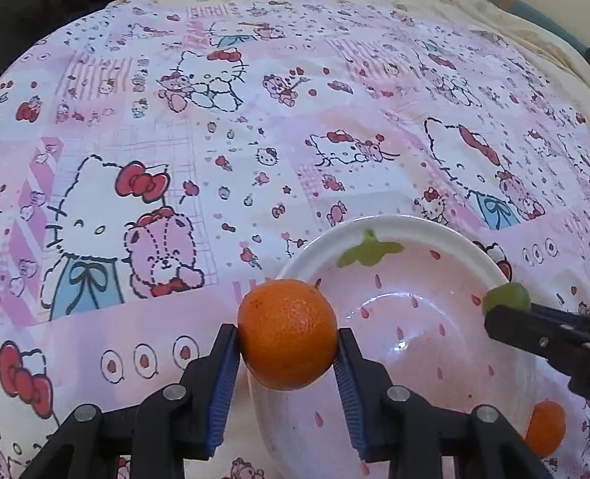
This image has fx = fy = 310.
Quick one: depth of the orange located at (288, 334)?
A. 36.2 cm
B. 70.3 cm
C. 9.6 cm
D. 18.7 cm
C
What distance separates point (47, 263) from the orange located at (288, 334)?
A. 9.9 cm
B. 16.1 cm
B
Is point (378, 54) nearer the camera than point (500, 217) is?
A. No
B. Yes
A
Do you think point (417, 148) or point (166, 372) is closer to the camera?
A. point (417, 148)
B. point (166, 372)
B
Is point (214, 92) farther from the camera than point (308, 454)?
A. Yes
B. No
A
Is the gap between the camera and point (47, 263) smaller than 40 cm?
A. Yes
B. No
A
